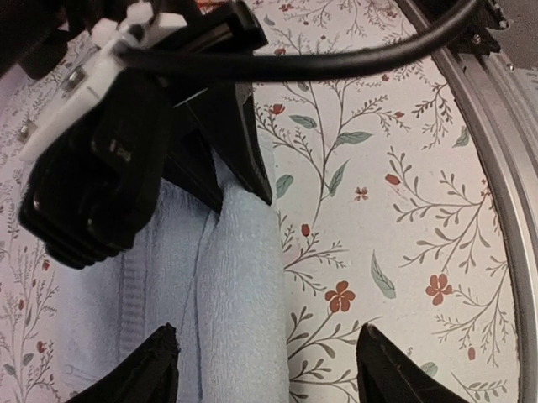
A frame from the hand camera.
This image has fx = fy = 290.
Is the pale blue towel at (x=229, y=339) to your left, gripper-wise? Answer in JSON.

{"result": true}

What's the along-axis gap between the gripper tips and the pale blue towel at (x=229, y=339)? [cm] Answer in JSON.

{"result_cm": 1.6}

